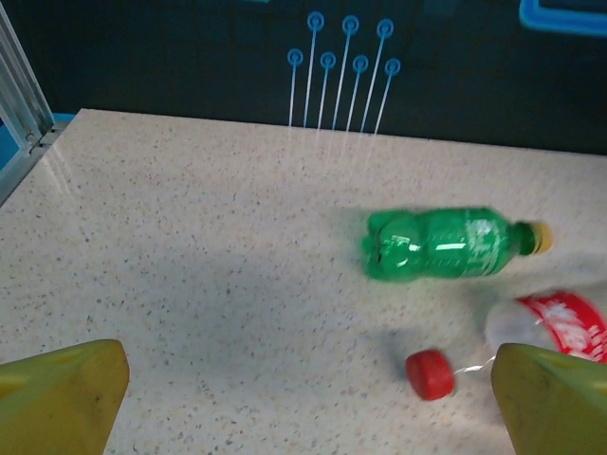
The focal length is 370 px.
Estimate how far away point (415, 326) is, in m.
0.293
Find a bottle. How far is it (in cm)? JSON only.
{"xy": [467, 241], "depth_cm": 28.6}
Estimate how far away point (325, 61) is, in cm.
41.0
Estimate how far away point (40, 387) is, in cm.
6.7
